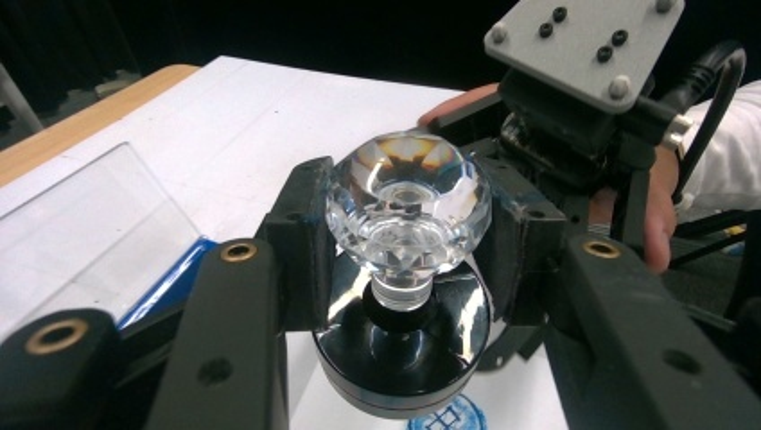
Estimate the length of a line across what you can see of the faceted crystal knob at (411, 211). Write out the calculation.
Real span ~ 3.3 cm
Opposite edges: (350, 253), (476, 168)
Span in the image = sqrt((476 - 350)**2 + (253 - 168)**2) = 152 px
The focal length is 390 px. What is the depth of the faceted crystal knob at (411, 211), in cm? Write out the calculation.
Depth = focal length * real span / span in the image = 390 * 3.3 / 152 = 8.5 cm
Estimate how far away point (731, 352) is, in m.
0.07
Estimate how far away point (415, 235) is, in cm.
7.8
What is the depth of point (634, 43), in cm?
11.3
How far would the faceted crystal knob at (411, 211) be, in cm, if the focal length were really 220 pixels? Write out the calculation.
Depth = focal length * real span / span in the image = 220 * 3.3 / 152 = 4.8 cm
